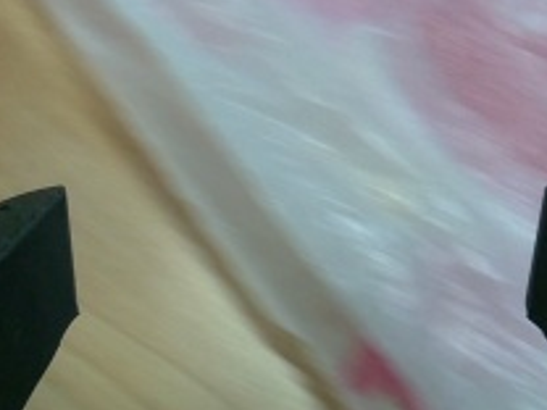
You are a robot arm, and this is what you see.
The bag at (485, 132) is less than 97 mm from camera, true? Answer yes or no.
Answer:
no
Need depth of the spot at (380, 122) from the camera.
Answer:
202 mm
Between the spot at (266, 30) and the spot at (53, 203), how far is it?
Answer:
154 mm
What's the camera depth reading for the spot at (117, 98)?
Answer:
203 mm
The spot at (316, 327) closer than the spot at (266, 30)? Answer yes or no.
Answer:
yes
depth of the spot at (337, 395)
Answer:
161 mm
